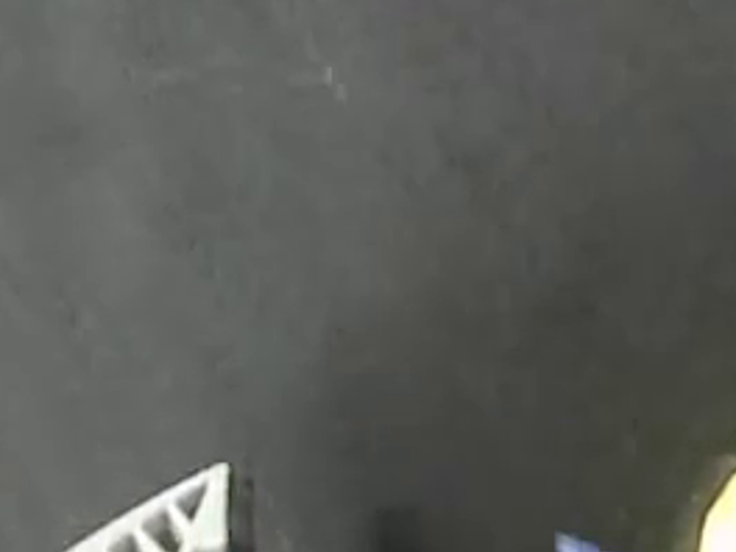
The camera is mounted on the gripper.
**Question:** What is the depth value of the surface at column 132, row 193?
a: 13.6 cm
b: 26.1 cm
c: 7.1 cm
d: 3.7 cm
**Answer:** a

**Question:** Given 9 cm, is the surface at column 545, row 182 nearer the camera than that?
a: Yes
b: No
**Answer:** b

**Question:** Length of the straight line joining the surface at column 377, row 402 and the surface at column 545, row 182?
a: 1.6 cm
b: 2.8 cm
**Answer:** b

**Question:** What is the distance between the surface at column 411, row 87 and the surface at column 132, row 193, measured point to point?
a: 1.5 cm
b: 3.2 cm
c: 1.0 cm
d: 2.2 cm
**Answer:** b

